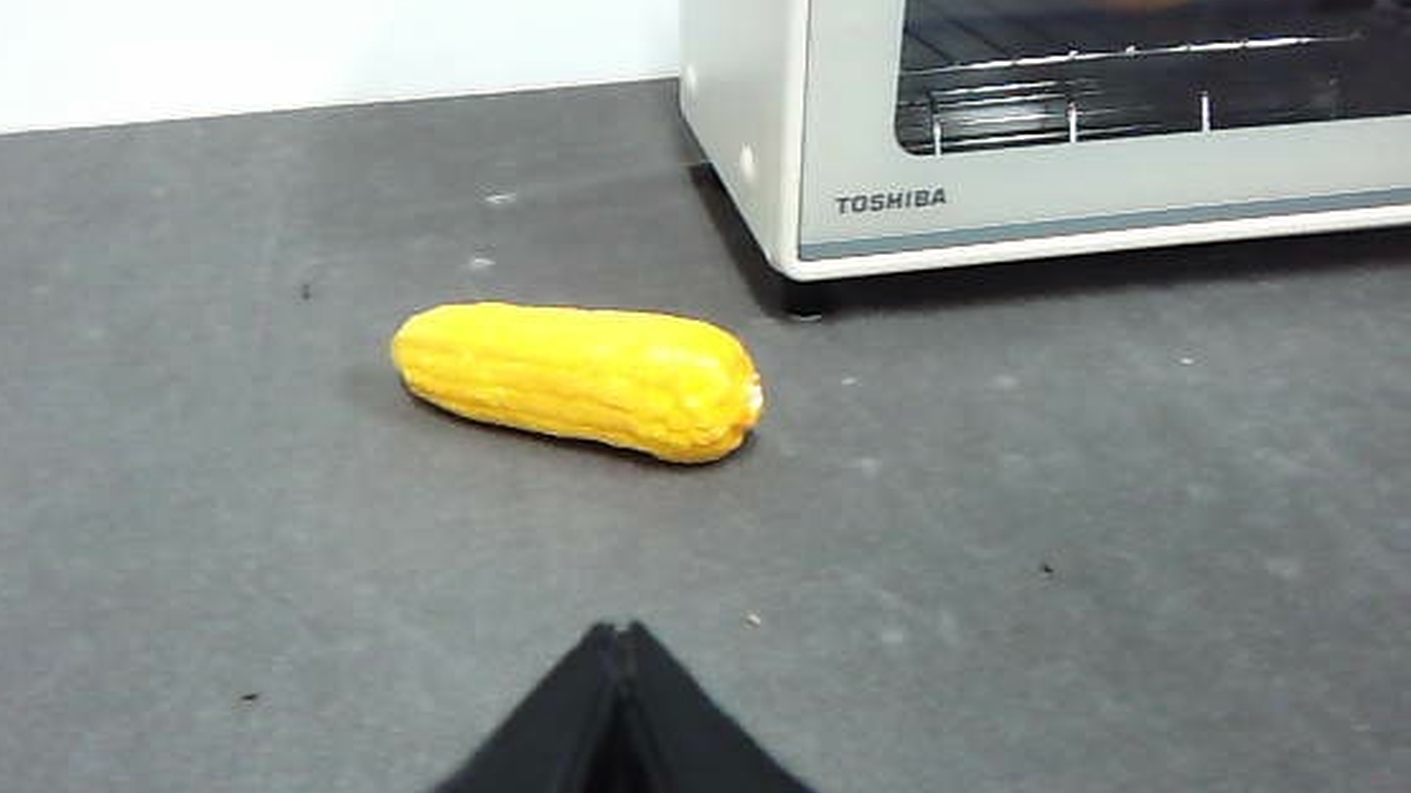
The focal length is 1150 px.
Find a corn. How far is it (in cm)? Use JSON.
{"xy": [662, 387], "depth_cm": 35.3}
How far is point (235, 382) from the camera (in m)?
0.432
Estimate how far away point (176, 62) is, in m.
0.691
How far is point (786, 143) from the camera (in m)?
0.406
